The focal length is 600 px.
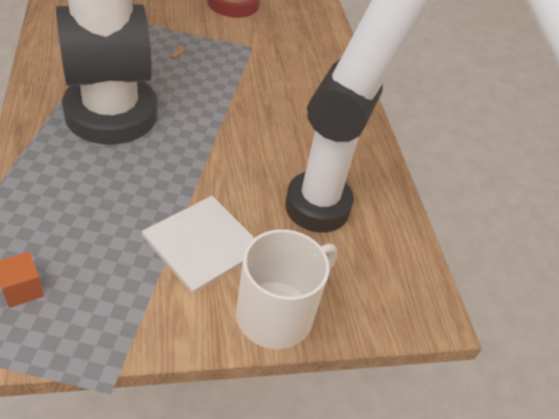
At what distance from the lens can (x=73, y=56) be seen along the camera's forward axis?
29.61 inches

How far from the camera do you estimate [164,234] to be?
74.9 cm

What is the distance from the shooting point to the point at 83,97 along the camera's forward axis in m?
0.84

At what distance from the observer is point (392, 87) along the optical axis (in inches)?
105.68

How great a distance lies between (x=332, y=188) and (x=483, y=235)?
154.3cm

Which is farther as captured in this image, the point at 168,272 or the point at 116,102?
the point at 116,102

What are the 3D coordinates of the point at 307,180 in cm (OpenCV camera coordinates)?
(3.5, -3.7, 76.8)

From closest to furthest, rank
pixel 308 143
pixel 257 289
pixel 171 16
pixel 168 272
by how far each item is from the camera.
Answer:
pixel 257 289
pixel 168 272
pixel 308 143
pixel 171 16

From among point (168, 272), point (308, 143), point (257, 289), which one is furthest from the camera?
point (308, 143)

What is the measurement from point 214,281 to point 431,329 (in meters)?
0.27

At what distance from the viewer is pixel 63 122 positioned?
2.864 ft

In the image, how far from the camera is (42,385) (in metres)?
0.62

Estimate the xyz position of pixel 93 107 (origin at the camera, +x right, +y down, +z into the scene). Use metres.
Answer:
(-0.261, -0.143, 0.839)

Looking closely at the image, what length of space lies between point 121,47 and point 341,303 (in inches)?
16.73

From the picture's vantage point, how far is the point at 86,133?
0.84 meters

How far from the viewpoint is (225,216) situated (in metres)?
0.78

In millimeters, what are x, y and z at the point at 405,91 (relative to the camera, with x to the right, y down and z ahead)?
(563, -529, 2678)

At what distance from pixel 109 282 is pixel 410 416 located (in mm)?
1202

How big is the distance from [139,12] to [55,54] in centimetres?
27.3

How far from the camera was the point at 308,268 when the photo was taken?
0.68 m

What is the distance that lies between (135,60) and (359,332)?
44.7 centimetres

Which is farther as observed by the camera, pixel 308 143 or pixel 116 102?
pixel 308 143
